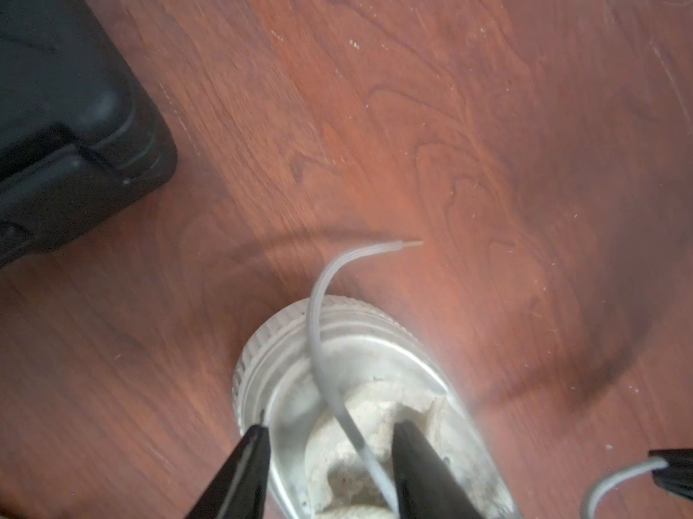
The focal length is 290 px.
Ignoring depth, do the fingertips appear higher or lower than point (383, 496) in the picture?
higher
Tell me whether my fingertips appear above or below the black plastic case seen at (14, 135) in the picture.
below
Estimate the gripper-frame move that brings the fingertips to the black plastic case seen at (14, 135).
0.085 metres to the left, then 0.083 metres up, then 0.022 metres forward
